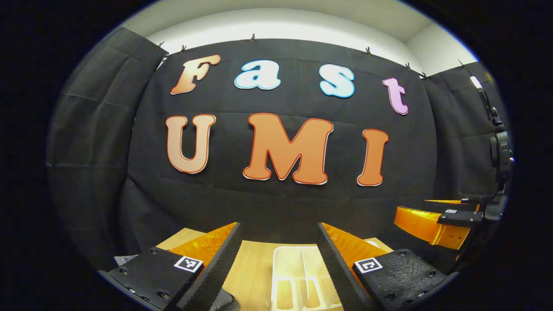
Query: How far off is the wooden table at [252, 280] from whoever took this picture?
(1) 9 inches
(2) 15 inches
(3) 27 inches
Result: (2)
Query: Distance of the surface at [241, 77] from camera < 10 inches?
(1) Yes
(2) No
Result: (2)
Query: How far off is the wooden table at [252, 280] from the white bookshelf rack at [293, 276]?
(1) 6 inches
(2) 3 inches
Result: (1)
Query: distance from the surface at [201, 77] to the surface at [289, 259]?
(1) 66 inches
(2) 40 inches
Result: (2)
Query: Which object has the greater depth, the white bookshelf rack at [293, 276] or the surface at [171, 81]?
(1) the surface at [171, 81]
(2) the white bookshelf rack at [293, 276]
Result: (1)
